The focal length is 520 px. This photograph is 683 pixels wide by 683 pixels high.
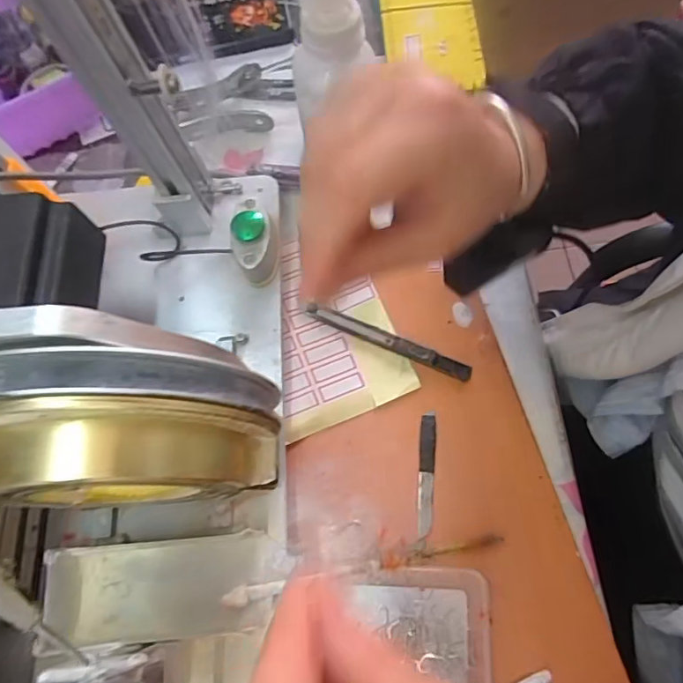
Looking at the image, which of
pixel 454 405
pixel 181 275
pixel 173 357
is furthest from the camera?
pixel 181 275

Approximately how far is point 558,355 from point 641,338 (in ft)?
0.27

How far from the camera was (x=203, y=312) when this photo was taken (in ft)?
1.24

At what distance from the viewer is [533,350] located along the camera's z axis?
1.205 feet

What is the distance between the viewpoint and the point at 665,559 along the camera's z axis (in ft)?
1.22

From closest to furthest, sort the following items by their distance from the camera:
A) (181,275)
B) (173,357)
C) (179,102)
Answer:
(173,357) < (181,275) < (179,102)

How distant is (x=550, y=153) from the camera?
0.24m

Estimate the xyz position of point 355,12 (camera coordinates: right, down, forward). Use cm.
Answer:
(1.0, -20.4, 32.5)

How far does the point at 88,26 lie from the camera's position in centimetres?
25.7

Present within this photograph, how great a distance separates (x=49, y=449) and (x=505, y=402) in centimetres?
27.1

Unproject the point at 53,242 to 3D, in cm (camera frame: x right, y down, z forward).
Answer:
(-15.5, -5.4, 30.0)

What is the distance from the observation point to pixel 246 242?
361mm

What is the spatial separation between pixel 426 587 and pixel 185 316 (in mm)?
241

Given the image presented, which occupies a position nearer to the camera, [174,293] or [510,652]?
[510,652]

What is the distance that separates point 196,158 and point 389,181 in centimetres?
25.1

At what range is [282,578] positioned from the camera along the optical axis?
306mm

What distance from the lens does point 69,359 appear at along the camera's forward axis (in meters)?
0.17

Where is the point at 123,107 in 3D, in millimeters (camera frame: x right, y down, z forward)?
(-118, -128, 299)

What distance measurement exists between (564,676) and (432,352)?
0.21m

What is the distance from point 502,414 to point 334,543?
13.9 cm

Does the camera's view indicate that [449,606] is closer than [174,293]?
Yes

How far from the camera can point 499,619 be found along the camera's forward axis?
30.3 centimetres

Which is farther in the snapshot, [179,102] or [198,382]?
[179,102]
